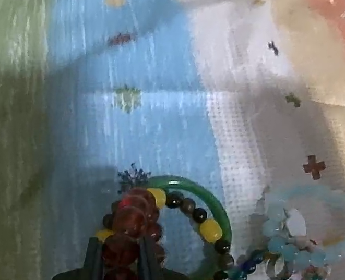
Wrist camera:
Input: If you stretched a string from the surface at <221, 164> straight to the surface at <2, 27>, how long would it be (mm)?
Output: 203 millimeters
Input: What is the depth value of the surface at <221, 164> (mm)?
Output: 218 millimeters
Input: Give me the depth of the surface at <262, 31>. I need it in mm.
Output: 288 millimeters
